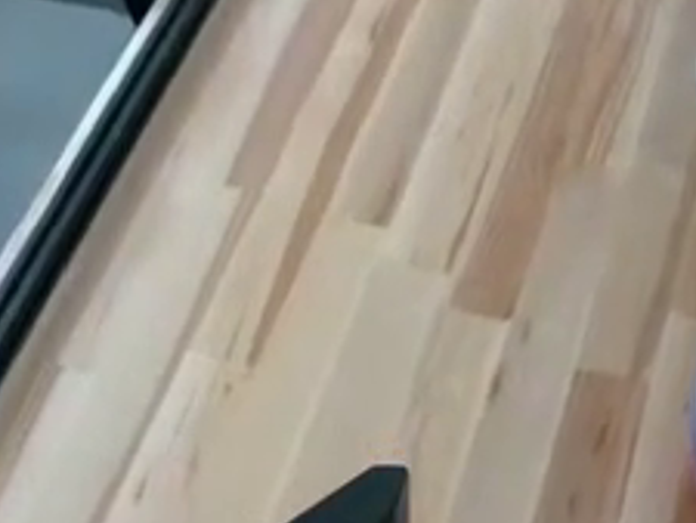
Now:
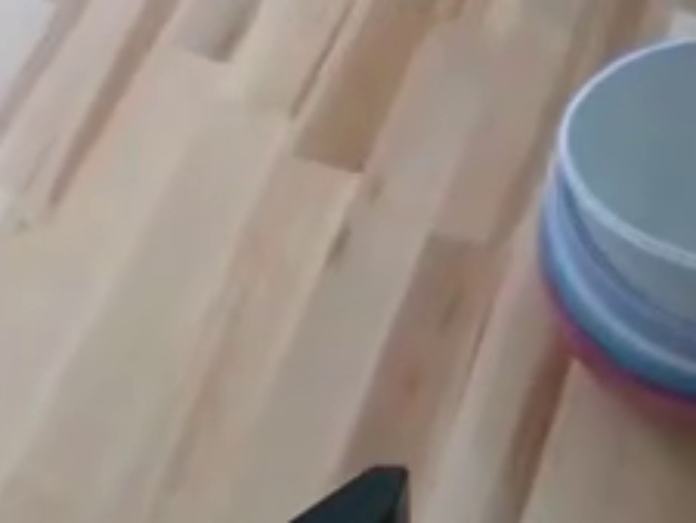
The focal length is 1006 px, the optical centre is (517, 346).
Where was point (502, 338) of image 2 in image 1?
[649, 460]
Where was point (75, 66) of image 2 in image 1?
[258, 245]
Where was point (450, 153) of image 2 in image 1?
[586, 293]
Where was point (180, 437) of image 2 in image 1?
out of view
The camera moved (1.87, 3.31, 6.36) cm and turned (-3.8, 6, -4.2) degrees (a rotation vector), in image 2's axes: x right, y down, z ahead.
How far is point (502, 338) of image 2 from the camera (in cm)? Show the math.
Match in image 1: (649, 460)
Lens distortion: small
With the camera's turn undone = (649, 460) rotated by (3.8, -6, 4.2) degrees = (536, 398)
Shift in y = 398 - 338 = 60 px
Pixels from centre = 398 - 346 = 52 px
Depth = (focal length * move down - pixels from centre * move ahead) / shift = (1006 * 3.31 - 52 * 6.36) / 60 = (3329.86 - 330.72) / 60 = 2999.14 / 60 = 50.0 cm
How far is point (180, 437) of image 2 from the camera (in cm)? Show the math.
Match in image 1: out of view, so can't triangulate
Depth by eye: about 45.7 cm
